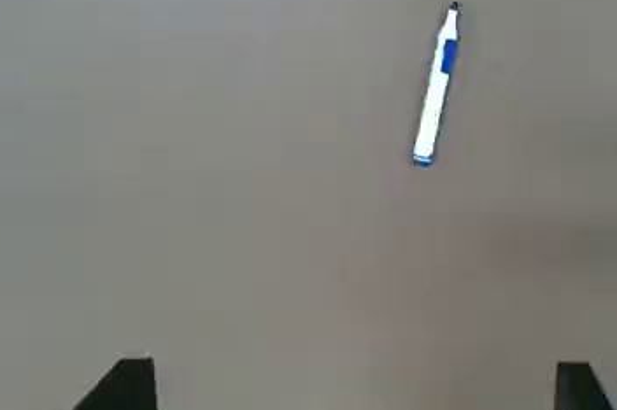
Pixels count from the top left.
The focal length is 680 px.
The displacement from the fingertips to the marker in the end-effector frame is 45 mm to the right, 96 mm up and 416 mm forward.
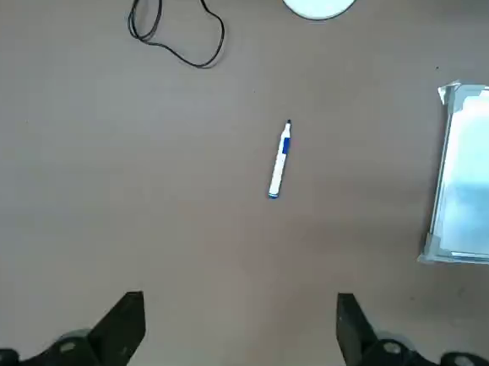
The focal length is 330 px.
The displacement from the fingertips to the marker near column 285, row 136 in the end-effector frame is 45 mm to the right, 93 mm up and 416 mm forward.
